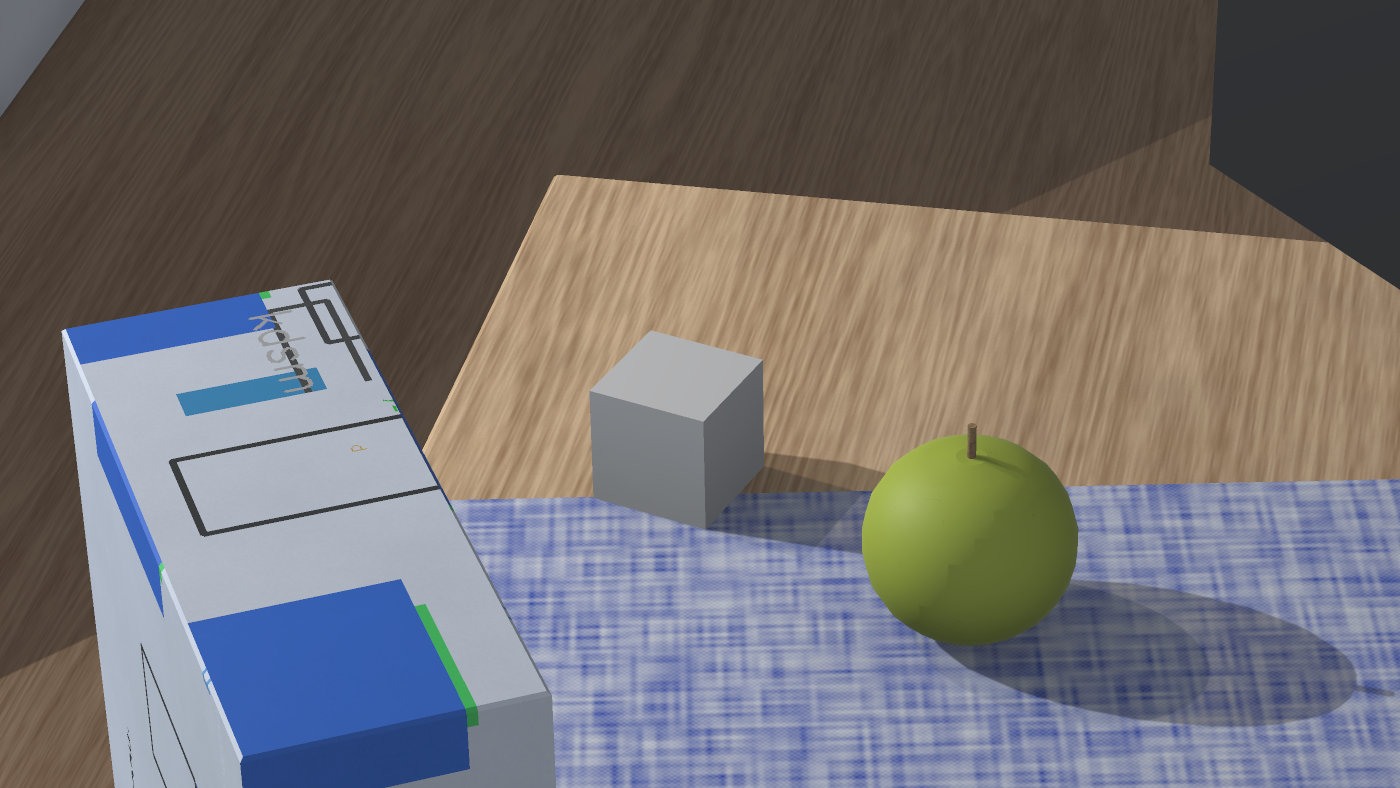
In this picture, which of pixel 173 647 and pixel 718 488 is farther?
pixel 718 488

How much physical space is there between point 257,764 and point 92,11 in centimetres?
223.1

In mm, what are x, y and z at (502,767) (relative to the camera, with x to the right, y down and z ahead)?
(-38, 72, 801)

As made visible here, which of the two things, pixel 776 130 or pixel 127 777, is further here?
pixel 776 130

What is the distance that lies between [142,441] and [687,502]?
0.365 m

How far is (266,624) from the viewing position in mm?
816

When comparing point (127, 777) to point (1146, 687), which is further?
point (1146, 687)

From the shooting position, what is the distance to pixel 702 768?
3.690 ft

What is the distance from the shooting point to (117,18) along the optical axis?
294.9 cm

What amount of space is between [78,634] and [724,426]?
45.88 inches

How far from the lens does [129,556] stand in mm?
875

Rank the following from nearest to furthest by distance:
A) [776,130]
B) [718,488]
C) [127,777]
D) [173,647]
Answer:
[173,647] < [127,777] < [718,488] < [776,130]

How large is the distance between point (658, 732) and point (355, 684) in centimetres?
34.6

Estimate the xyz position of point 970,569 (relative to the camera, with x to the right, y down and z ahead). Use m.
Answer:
(0.074, 0.048, 1.136)

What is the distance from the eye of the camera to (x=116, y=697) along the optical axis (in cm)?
94.3

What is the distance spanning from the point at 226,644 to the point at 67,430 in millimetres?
1709

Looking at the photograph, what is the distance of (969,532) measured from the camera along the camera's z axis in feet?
3.726

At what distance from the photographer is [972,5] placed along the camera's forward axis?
115.85 inches

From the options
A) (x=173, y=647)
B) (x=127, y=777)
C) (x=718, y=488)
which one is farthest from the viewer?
(x=718, y=488)

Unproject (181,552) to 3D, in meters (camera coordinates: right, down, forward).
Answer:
(-0.104, 0.032, 0.838)

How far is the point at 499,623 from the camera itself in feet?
2.675

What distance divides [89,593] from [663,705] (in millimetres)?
1249

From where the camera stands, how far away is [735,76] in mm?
2860
